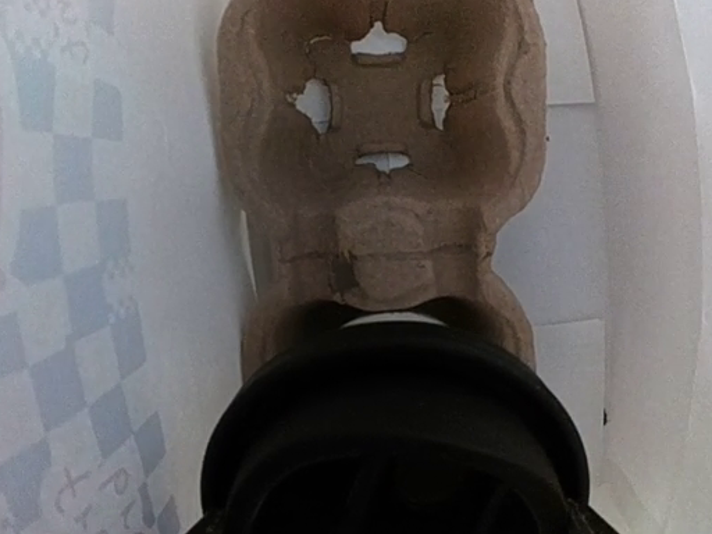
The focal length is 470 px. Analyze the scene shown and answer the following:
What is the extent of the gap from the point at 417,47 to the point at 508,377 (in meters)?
0.129

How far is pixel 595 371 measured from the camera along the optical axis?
0.197m

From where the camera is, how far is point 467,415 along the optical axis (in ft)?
0.273

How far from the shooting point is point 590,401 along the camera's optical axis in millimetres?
199

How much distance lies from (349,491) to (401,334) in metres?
0.033

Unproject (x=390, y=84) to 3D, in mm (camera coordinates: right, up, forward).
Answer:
(12, 69, 169)

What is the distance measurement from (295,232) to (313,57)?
69 mm

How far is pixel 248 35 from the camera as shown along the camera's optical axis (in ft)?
0.470

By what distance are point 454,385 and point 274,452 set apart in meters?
0.037

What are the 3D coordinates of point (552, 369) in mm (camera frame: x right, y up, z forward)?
(89, -46, 197)

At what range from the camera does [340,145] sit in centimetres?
17.0

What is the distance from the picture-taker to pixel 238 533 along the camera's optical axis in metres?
0.081

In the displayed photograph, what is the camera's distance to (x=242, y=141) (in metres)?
0.151

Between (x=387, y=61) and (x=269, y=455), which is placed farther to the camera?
(x=387, y=61)

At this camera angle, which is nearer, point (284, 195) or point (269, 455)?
point (269, 455)

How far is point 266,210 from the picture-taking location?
0.499ft

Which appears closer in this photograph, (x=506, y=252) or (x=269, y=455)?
(x=269, y=455)

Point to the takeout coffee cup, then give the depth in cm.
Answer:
(397,440), 7.7 cm

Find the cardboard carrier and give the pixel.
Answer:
[378, 162]
